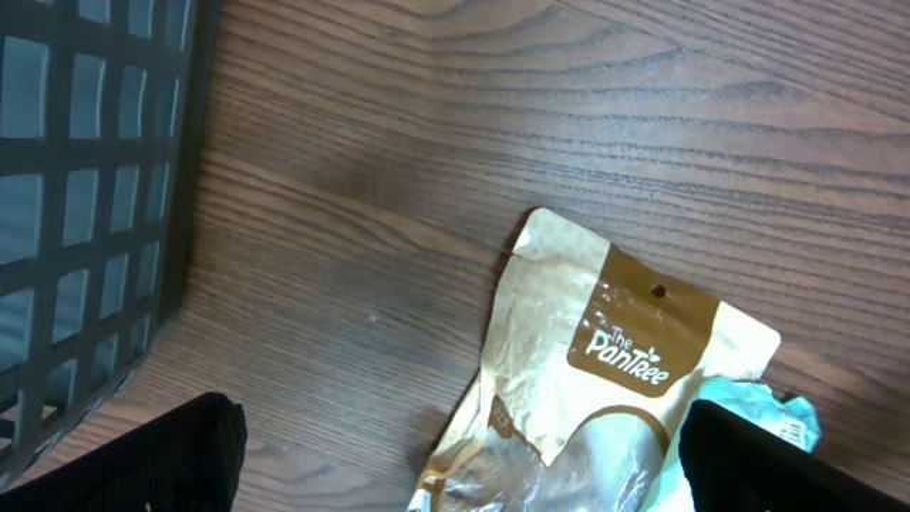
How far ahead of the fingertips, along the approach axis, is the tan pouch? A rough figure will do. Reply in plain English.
Along the gripper's pointing direction, the tan pouch lies ahead of the fingertips by 116 mm.
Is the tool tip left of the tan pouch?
yes
